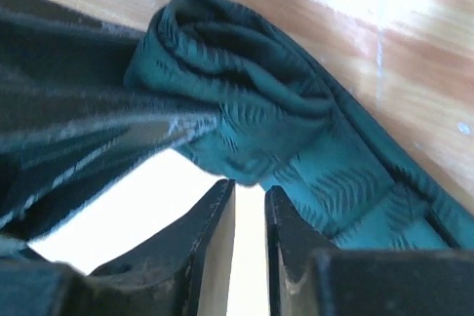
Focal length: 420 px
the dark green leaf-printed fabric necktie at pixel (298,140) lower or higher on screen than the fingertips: Higher.
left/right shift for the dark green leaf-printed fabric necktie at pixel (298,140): Right 1.8 centimeters.
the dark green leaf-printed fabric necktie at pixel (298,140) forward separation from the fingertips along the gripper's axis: 1.5 centimeters.
